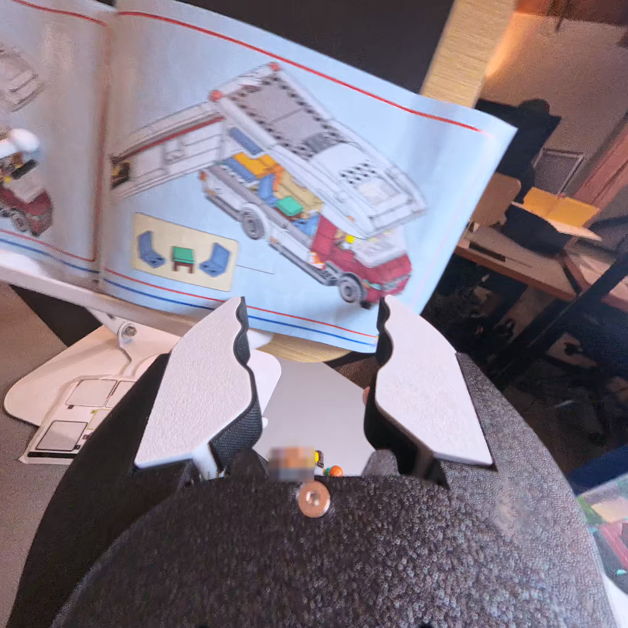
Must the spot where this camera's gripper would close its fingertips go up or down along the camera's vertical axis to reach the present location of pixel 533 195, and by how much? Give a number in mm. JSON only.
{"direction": "up", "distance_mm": 625}

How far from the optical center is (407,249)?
13.1cm

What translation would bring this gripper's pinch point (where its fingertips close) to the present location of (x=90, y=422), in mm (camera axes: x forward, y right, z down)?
(94, -202, 106)

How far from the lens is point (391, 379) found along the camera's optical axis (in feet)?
0.261

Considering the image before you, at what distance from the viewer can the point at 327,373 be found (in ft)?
1.188

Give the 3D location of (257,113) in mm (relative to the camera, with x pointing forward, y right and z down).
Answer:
(113, -24, -86)

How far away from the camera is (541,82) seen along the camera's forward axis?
4.364 meters

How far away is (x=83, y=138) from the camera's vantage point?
0.131 metres

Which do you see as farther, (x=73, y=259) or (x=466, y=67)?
(x=73, y=259)

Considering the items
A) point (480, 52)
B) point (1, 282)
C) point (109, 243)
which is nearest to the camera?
point (480, 52)

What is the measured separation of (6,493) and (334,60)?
1.131 ft

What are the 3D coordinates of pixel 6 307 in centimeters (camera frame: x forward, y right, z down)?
(31.7, -37.0, -0.8)

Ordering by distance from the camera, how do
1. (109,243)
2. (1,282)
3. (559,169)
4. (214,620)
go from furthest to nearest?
(559,169) → (1,282) → (109,243) → (214,620)

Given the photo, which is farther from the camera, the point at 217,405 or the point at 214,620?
the point at 217,405

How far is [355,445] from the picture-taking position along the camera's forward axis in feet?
0.952

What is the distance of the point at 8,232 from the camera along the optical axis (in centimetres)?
15.5

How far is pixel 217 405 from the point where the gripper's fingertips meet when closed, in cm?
8.4

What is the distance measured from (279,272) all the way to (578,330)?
1.848 m

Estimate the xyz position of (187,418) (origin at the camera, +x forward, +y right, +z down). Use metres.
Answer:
(0.068, -0.033, 0.027)

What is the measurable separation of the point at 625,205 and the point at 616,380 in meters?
1.536

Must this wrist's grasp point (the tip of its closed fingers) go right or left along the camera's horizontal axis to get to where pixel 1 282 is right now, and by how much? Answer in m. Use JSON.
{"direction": "left", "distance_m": 0.407}

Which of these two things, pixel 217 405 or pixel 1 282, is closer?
pixel 217 405

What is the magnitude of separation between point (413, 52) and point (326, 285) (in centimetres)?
9.8

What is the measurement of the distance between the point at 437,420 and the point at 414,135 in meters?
0.114

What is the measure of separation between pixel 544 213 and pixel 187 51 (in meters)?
1.858

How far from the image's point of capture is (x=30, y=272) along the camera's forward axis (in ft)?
0.490

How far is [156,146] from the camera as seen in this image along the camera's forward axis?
0.117m
